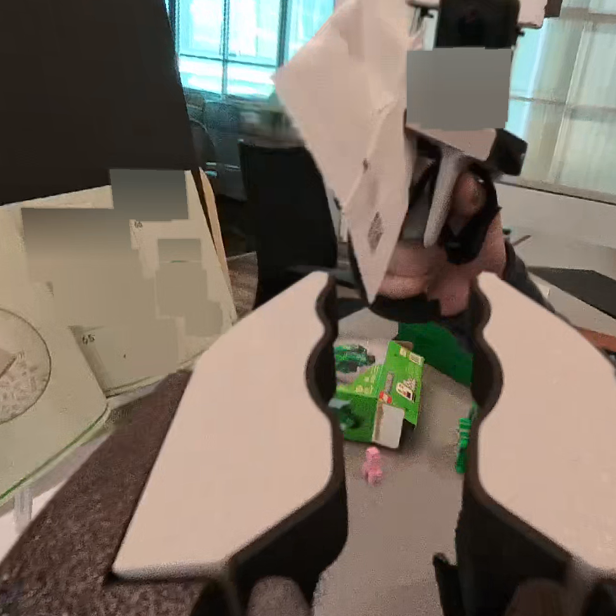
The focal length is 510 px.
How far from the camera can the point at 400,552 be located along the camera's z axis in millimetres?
553

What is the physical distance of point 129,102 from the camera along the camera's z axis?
0.548 metres

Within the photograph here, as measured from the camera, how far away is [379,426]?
72.2 cm

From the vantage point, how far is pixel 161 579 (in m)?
0.065

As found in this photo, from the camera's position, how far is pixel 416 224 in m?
0.232

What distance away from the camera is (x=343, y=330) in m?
1.109

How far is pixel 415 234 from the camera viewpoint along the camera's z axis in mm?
236

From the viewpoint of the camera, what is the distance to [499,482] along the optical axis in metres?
0.068
